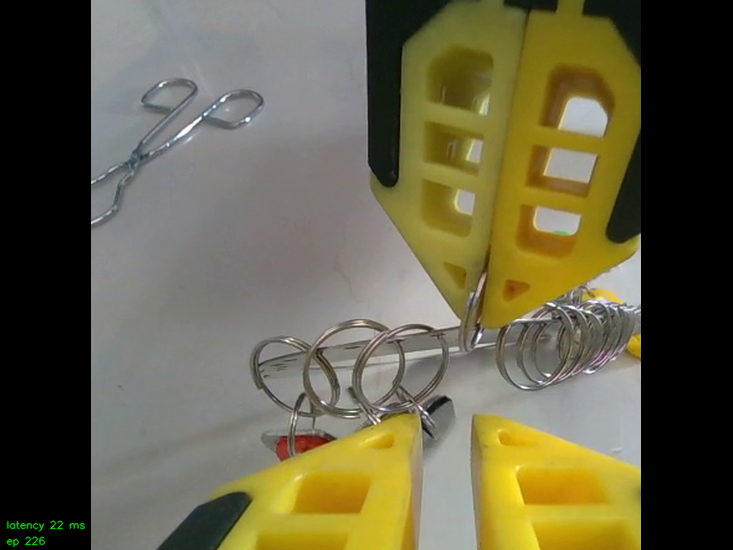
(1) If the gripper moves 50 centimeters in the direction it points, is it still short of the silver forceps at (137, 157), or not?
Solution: no
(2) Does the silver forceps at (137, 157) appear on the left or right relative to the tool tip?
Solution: left
